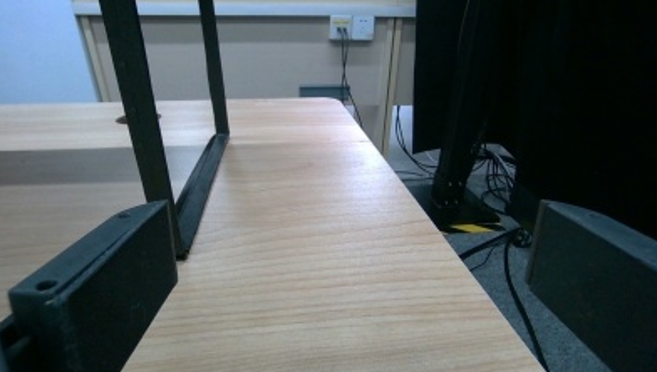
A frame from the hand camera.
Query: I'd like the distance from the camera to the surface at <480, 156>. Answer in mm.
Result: approximately 1471 mm
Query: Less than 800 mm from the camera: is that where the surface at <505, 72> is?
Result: no
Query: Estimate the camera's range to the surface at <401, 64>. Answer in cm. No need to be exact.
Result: approximately 148 cm
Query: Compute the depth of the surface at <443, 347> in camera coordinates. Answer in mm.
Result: approximately 148 mm
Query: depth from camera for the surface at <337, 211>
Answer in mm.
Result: approximately 246 mm
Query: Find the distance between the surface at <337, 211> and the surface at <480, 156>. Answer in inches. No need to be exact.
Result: approximately 54 in
